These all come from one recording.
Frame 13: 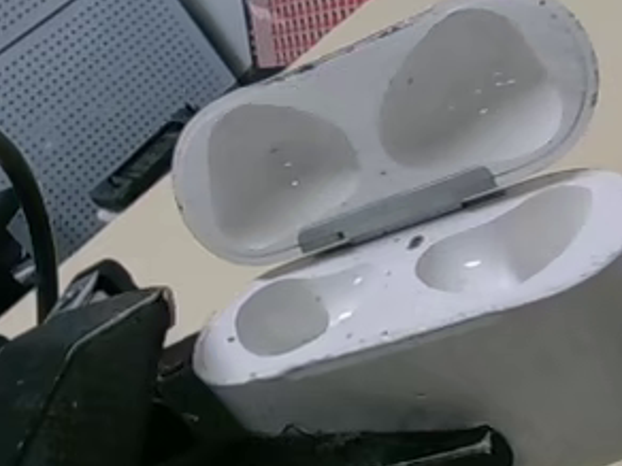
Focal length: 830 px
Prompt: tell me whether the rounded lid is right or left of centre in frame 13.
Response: right

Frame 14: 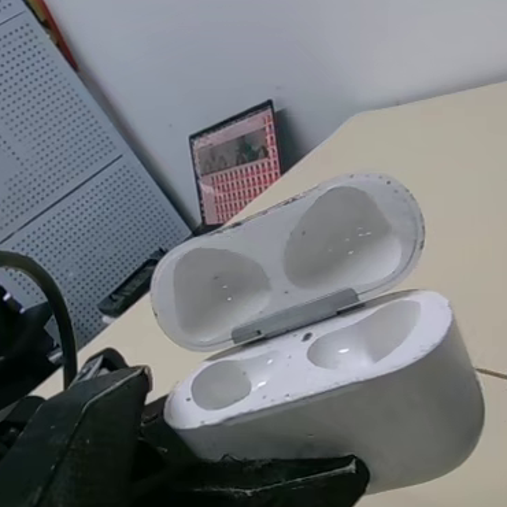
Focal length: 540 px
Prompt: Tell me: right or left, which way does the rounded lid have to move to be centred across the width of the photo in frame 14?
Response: left

